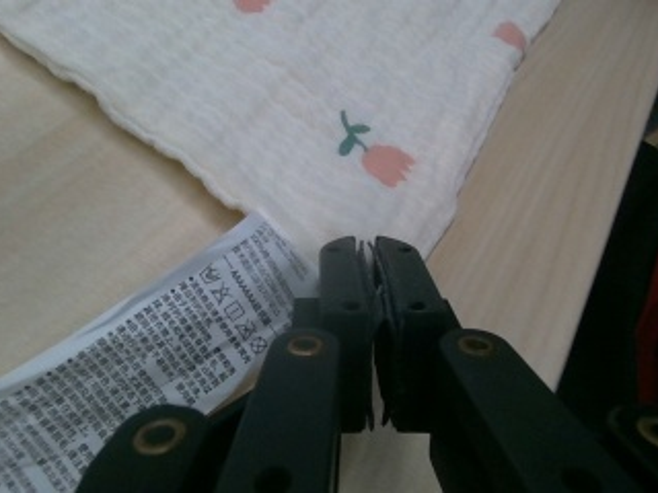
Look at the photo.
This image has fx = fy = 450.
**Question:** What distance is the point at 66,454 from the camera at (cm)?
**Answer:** 8.7cm.

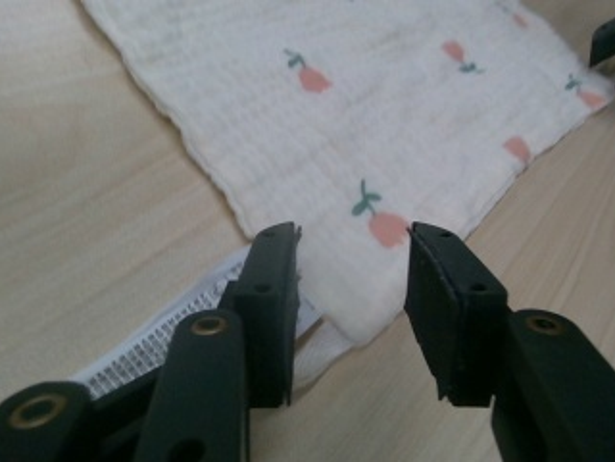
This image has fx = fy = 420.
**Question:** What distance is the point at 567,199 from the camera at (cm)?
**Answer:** 20.4cm.

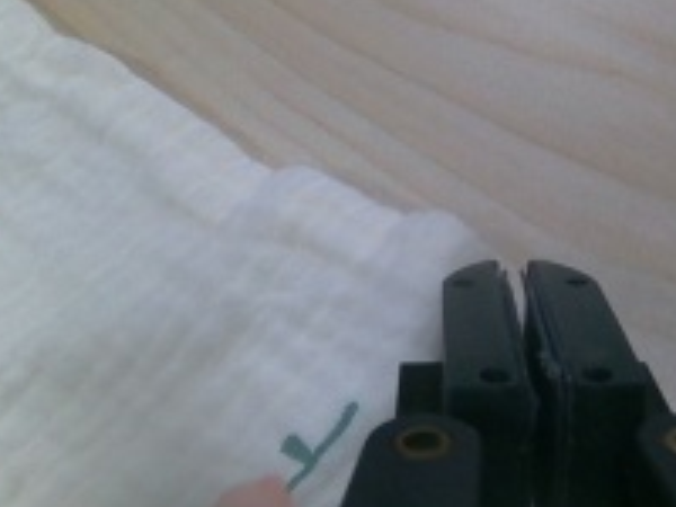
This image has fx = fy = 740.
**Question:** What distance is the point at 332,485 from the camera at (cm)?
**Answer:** 8.7cm.

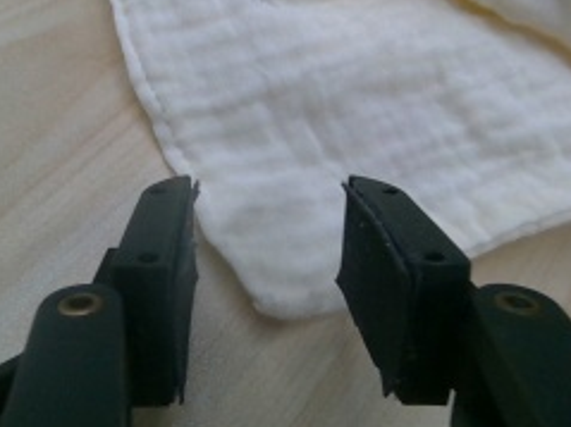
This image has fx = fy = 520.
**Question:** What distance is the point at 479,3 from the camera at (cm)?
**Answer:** 15.3cm.

